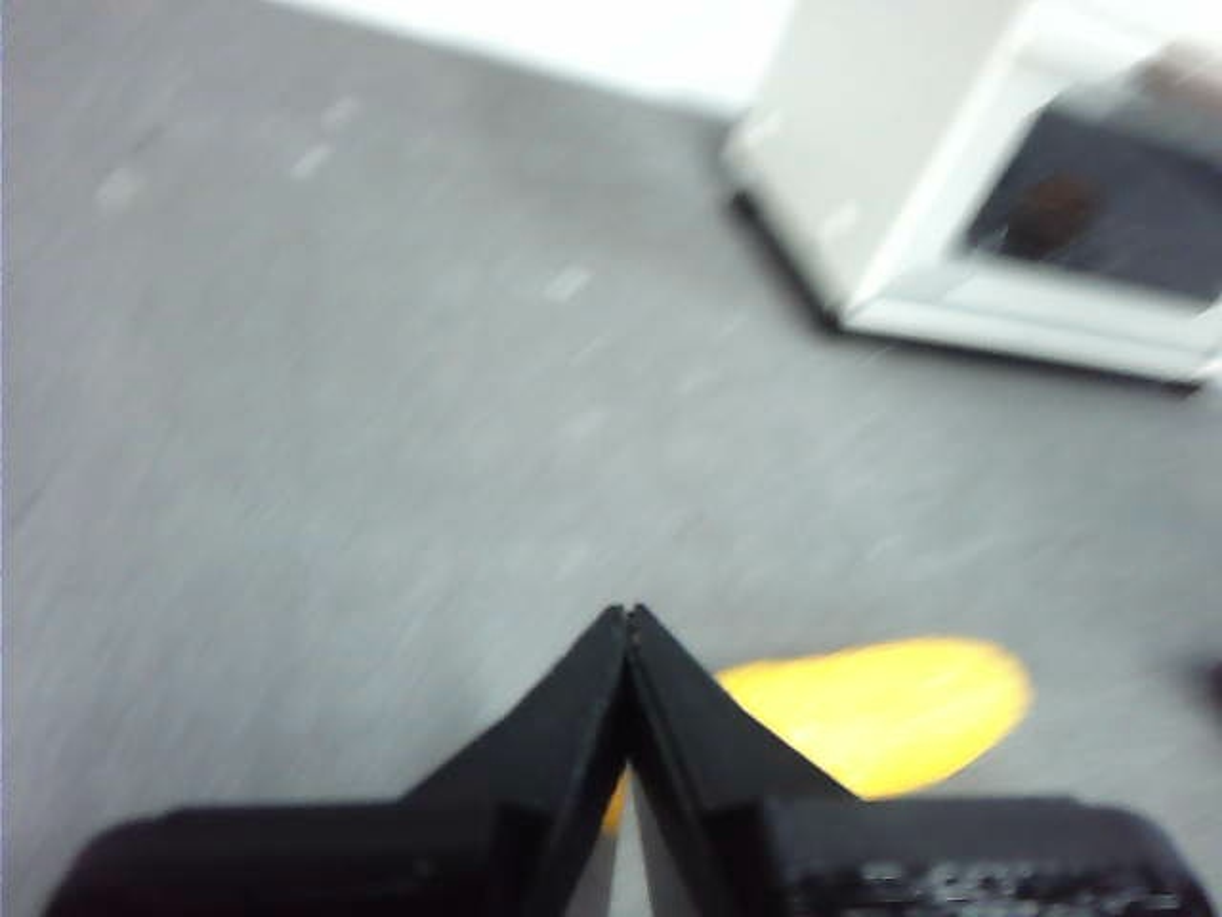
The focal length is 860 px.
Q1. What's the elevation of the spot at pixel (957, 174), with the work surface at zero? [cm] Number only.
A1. 11.3

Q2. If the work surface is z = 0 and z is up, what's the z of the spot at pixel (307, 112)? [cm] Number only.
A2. 0.0

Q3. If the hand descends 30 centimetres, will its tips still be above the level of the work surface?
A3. Nope

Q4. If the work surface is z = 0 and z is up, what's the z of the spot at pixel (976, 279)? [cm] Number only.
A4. 6.1

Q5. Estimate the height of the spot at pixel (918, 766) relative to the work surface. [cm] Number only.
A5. 2.8

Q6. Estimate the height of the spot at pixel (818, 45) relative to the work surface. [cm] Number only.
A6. 12.0

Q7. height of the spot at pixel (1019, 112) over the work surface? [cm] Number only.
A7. 14.7

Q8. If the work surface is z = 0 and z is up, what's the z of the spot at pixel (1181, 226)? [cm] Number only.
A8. 11.6

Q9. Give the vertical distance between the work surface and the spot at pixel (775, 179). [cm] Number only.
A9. 4.3

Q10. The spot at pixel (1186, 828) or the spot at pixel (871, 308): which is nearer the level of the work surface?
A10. spot at pixel (1186, 828)

